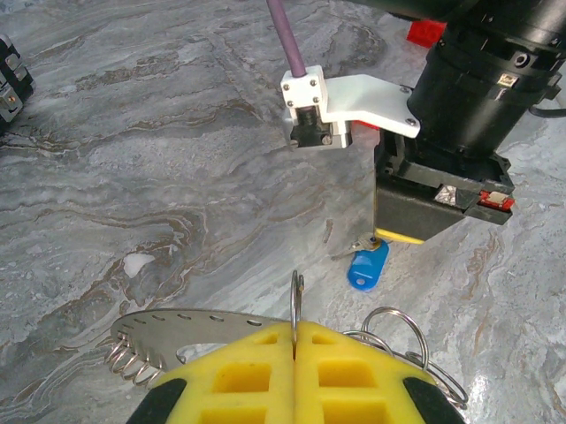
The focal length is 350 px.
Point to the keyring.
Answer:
(186, 329)

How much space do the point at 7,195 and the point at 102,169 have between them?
0.073m

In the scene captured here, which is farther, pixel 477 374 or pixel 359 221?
pixel 359 221

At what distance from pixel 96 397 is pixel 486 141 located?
260mm

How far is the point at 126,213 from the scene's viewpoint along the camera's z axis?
0.910ft

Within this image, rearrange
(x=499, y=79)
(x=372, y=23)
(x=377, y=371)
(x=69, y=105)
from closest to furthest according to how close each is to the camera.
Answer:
(x=377, y=371), (x=499, y=79), (x=69, y=105), (x=372, y=23)

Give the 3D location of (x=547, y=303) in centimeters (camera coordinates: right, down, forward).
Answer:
(19.7, 6.9, 26.0)

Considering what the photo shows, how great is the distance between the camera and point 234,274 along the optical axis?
254 millimetres

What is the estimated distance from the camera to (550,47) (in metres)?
0.145

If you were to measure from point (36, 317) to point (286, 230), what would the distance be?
18.1cm

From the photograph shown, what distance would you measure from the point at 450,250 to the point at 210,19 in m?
0.425

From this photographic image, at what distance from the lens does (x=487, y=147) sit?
0.594 ft

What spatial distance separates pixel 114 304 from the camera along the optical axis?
0.766 feet

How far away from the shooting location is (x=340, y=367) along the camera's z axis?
7.1 centimetres

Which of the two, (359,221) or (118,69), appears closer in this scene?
(359,221)

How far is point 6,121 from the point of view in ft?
0.995

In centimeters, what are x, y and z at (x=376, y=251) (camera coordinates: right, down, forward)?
(6.6, 2.9, 25.7)

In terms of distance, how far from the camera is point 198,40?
1.440 ft
